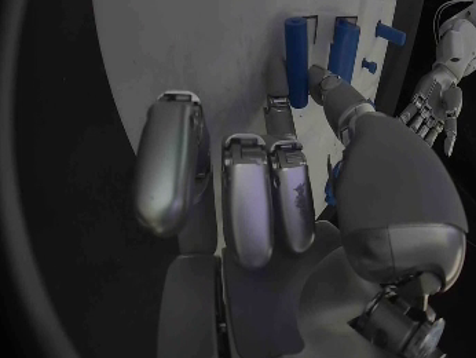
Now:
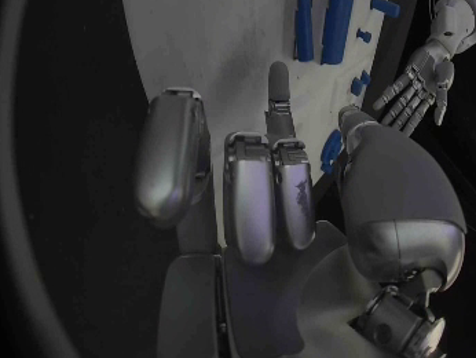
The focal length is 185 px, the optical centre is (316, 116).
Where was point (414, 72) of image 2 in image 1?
[422, 100]
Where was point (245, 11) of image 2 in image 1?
[240, 51]
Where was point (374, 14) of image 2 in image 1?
[379, 42]
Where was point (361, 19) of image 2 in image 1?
[366, 49]
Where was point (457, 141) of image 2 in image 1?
[463, 161]
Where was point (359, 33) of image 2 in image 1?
[364, 63]
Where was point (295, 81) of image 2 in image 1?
[297, 118]
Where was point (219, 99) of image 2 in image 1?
[214, 147]
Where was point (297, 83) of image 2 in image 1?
[300, 121]
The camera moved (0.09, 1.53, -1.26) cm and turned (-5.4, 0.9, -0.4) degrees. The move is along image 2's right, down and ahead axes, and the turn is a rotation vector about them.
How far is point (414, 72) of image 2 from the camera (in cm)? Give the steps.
Match in image 1: (422, 100)
Lens distortion: too large to triangulate
Depth ≈ 32.7 cm
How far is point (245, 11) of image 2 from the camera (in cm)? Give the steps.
Match in image 1: (240, 51)
Lens distortion: too large to triangulate
Depth ≈ 11.4 cm
